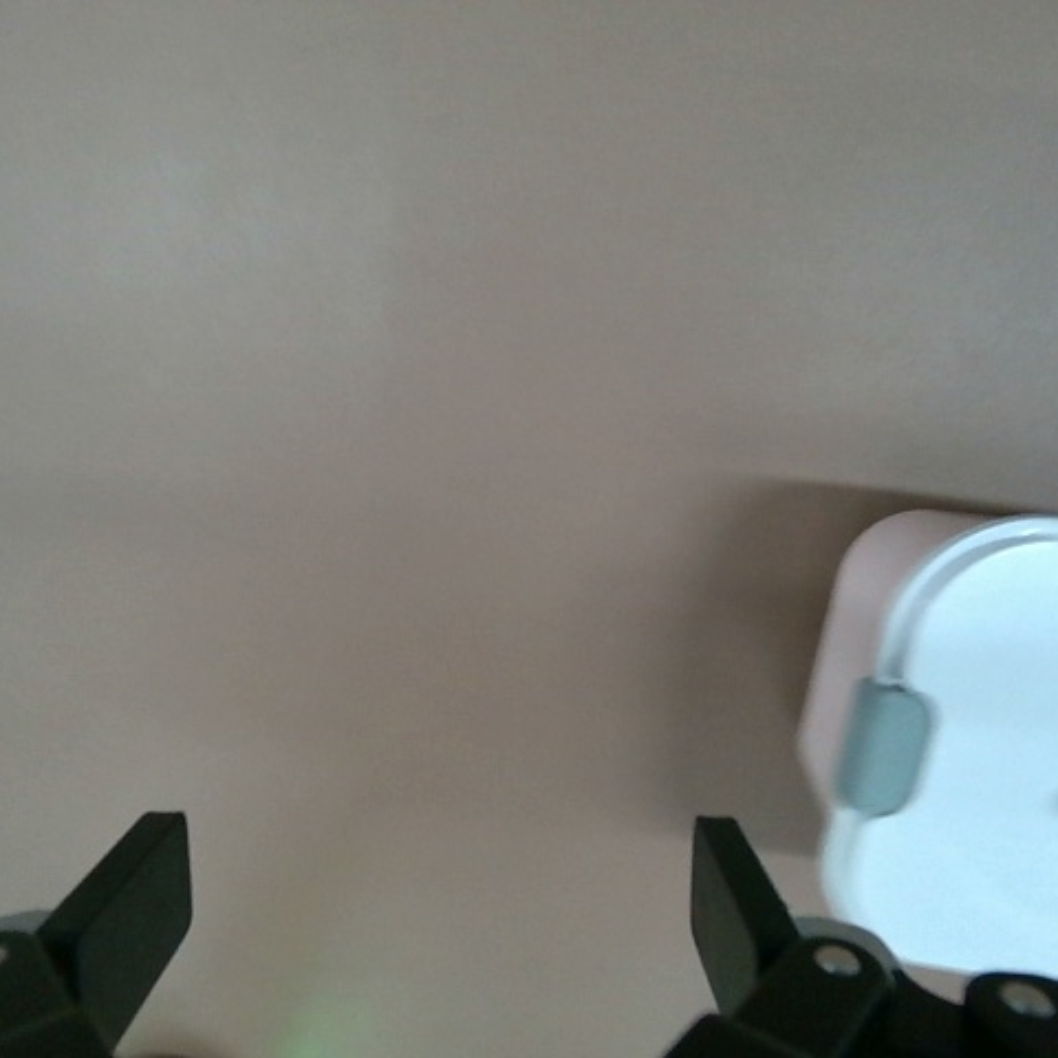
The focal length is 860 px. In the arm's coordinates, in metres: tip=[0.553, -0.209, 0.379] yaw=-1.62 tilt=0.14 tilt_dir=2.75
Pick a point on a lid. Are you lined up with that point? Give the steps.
Lid: at (1023, 710)
Spot straight below the gripper: (505, 505)
Gap right in the picture ≈ 0.245 m
Gap up in the picture ≈ -0.074 m
Picture right, in the arm's axes = (cos(yaw), sin(yaw)) = (cos(-1.62), sin(-1.62)) = (-0.049, -0.999)
Picture up, in the arm's axes = (-sin(yaw), cos(yaw)) = (0.999, -0.049)
Move = gap right × picture right + gap up × picture up = 0.245 × (-0.049, -0.999) + (-0.074) × (0.999, -0.049) = (-0.086, -0.241) m
Goal = tip + move = (0.553, -0.209) + (-0.086, -0.241) = (0.467, -0.450) m
Distance to move = √((-0.086)² + (-0.241)²) = 0.256 m
Lined up (within 0.02 m)? 0.256 ≥ 0.02, so no
